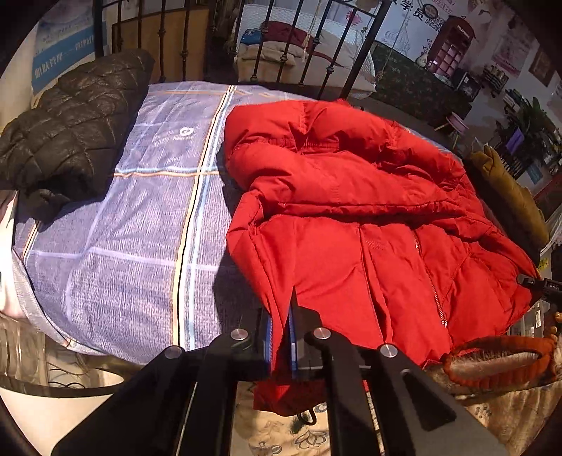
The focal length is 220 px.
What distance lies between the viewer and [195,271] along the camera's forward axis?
0.681 ft

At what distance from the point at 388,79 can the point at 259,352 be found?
8.683ft

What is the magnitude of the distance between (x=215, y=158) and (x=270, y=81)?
114.3 centimetres

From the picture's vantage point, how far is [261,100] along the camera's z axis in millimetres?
428

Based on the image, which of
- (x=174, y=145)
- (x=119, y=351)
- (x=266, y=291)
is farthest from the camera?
(x=174, y=145)

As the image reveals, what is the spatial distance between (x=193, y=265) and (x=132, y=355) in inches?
4.75

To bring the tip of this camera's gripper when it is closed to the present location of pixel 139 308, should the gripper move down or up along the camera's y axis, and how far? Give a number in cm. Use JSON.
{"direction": "down", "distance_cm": 3.7}

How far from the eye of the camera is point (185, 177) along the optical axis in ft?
0.893

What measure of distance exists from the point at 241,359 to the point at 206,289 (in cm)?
14.3

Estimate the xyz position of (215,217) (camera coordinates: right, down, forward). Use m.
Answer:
(-0.077, -0.021, 0.249)

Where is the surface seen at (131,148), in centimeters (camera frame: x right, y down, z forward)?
(-25.5, -15.0, 28.4)

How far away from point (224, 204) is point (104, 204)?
17.5 centimetres

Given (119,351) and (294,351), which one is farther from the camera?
(119,351)

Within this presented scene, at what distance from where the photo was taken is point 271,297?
0.104 meters

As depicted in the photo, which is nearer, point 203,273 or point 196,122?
point 203,273

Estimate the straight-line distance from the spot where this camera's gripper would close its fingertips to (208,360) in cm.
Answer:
7.0

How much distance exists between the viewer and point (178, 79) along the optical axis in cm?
68.2

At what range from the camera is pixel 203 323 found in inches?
7.23

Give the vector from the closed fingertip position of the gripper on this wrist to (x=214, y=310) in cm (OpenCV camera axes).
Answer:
(-6.3, 3.8, 6.1)

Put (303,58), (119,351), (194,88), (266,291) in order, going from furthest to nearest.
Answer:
1. (303,58)
2. (194,88)
3. (119,351)
4. (266,291)

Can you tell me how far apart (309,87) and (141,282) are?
1.476 m

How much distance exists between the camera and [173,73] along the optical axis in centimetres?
64.7

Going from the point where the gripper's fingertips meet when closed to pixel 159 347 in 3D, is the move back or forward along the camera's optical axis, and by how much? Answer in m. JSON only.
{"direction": "forward", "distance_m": 0.032}

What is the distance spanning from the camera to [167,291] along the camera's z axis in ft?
0.617

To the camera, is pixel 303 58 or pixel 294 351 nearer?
pixel 294 351

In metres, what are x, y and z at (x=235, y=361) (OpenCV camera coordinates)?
(-0.017, 0.047, 0.070)

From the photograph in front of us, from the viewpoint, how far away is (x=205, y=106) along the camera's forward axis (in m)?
0.379
